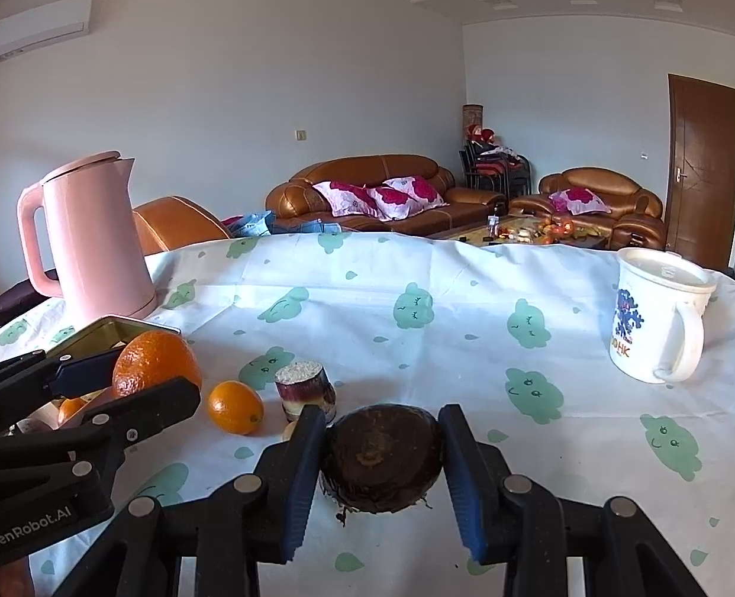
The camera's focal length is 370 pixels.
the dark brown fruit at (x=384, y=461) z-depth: 9.6 centimetres
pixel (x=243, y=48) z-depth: 223.0 centimetres
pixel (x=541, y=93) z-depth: 339.1 centimetres
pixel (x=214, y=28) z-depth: 201.5 centimetres
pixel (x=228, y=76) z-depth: 224.5 centimetres
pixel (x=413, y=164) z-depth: 340.7 centimetres
